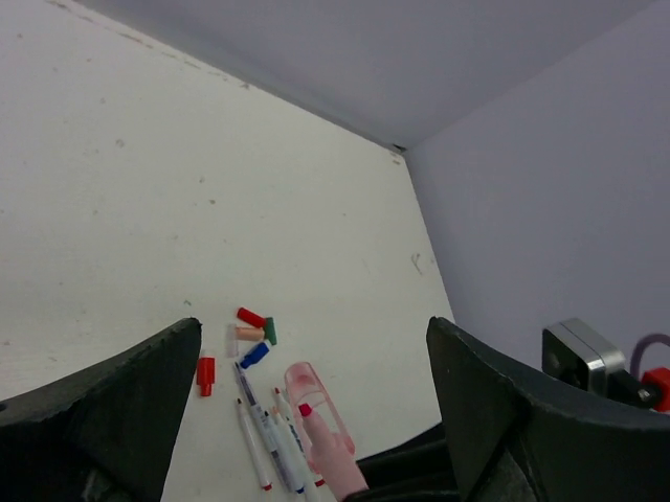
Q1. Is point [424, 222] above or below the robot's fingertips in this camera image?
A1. Point [424, 222] appears above the robot's fingertips in the camera image.

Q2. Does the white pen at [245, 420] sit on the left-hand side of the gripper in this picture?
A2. Yes

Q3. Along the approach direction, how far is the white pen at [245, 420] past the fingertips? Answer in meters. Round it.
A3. 0.06 meters along the approach axis.

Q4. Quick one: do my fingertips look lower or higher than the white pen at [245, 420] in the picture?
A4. The fingertips are higher in the picture.

